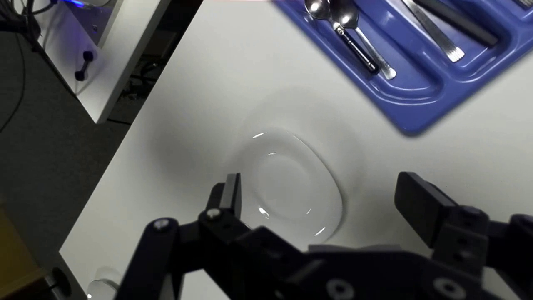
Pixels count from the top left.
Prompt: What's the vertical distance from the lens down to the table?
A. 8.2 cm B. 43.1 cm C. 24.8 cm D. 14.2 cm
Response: B.

